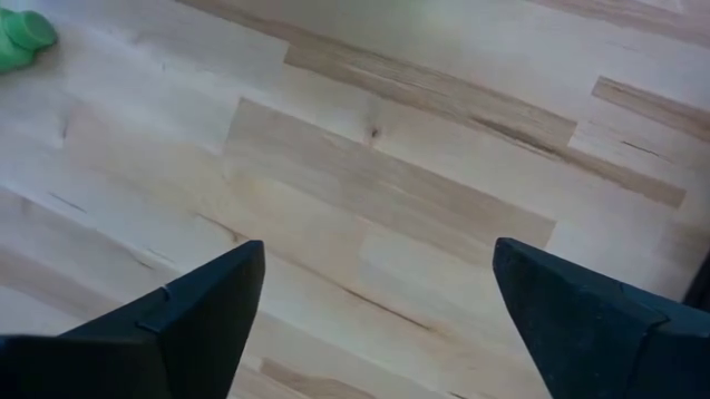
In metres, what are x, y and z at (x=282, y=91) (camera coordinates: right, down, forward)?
(-0.048, -0.071, 0.240)

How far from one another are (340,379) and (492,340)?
4.18 inches

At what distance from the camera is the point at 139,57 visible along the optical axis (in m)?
0.254

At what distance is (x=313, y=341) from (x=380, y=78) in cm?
18.3

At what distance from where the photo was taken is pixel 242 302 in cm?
8.9

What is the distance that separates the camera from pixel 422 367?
0.242m

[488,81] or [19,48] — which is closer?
[488,81]

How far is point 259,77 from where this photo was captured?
0.792 ft

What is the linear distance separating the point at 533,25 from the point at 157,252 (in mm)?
293

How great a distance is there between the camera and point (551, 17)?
21.0 centimetres

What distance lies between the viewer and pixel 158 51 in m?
0.251

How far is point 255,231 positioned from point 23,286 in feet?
0.677

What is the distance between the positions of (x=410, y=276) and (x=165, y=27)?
0.239 m

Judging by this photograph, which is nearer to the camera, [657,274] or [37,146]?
[657,274]

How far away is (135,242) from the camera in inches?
10.57

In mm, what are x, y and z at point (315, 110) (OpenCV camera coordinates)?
(-26, -58, 238)

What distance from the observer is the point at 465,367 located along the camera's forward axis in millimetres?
238

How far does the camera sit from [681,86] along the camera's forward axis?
0.203 m

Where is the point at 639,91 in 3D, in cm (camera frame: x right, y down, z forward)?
(16.3, -6.2, 20.7)

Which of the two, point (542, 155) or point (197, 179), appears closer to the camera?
point (542, 155)
